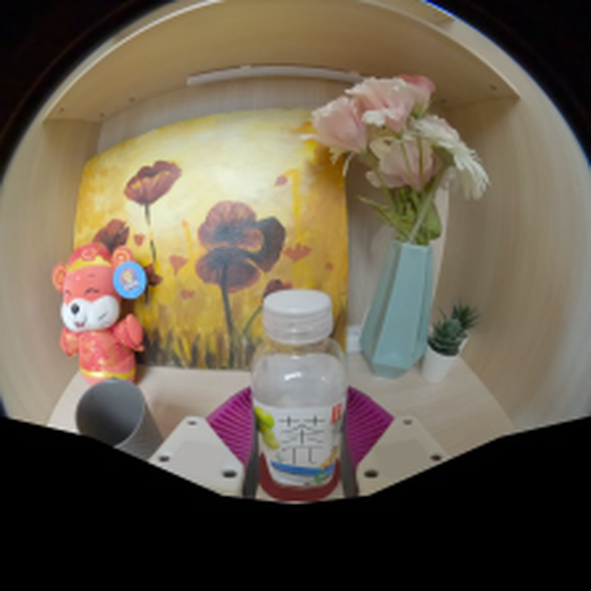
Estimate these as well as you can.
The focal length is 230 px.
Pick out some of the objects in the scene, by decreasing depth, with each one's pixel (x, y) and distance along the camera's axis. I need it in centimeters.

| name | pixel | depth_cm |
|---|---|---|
| small potted succulent | [468, 315] | 30.2 |
| yellow flower painting | [228, 212] | 28.7 |
| teal vase | [394, 333] | 28.2 |
| small potted succulent | [447, 336] | 27.8 |
| pink flower | [151, 183] | 26.7 |
| pink flower | [412, 162] | 20.1 |
| pink flower | [339, 125] | 18.5 |
| white flower | [470, 175] | 14.8 |

